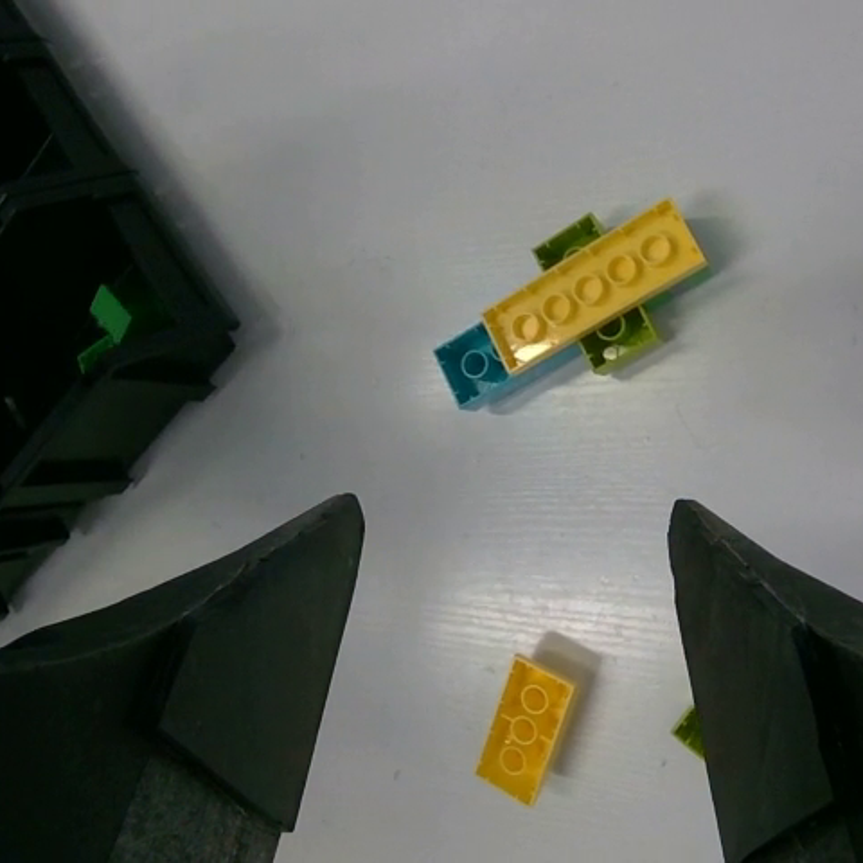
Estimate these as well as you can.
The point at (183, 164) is 0 cm above the table.
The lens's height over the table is 32 cm.
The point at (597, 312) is 3 cm above the table.
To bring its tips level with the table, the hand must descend 18 cm.
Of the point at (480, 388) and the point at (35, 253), the point at (35, 253) is higher.
